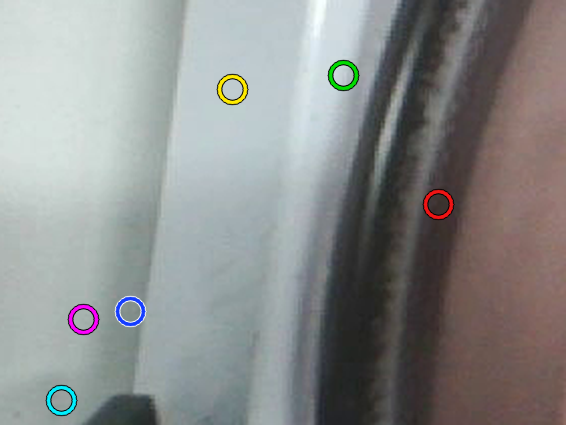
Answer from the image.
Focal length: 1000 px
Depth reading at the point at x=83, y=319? About 5.4 inches from the camera.
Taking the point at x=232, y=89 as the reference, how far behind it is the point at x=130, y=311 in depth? I'd say 1.0 inches.
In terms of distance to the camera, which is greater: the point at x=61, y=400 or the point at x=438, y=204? The point at x=61, y=400 is the farther one.
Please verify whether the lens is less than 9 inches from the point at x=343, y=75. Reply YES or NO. YES
